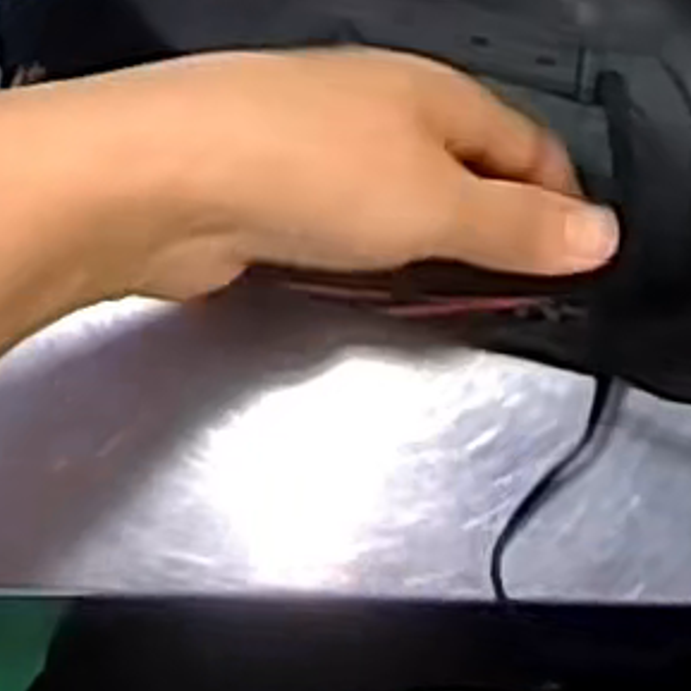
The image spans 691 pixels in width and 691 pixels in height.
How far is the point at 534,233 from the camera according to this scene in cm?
36.6

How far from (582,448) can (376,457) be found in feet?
0.203

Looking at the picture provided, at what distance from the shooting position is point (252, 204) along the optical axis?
32.1 cm

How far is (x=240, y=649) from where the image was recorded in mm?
570

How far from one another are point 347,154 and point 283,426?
15.7cm

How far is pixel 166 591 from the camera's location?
471 mm

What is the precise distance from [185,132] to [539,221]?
0.303 feet

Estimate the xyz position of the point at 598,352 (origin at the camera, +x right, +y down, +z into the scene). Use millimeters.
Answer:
(67, 2, 409)

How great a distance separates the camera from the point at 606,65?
370 mm

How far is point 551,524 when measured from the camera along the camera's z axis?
455 mm

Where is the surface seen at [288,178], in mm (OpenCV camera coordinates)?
(-11, -34, 322)

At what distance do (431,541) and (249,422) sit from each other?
6.5 cm

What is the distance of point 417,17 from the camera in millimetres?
365

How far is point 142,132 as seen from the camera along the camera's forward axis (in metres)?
0.315

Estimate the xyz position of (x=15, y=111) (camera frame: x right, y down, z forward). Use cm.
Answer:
(-6.4, -4.5, 31.6)

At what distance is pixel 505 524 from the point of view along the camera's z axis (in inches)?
17.96

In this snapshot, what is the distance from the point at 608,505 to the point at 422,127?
0.509ft
